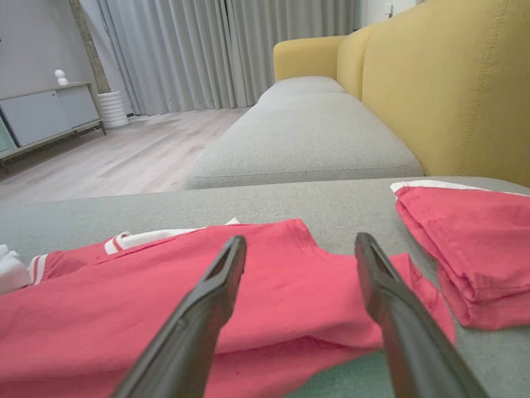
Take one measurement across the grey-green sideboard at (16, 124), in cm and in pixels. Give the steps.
Actual size ≈ 38.4 cm
Edges: (9, 96), (23, 152)
Size in pixels = √((23 - 9)² + (152 - 96)²) = 58 px
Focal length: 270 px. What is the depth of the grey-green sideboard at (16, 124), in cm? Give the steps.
Depth = focal length × actual size / size in pixels = 270 × 38.4 / 58 = 178.8 cm
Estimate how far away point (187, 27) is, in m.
3.10
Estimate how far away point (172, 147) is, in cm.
207.1
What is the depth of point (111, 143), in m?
2.34
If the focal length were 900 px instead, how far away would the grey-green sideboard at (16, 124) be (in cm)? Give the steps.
Depth = focal length × actual size / size in pixels = 900 × 38.4 / 58 = 595.9 cm
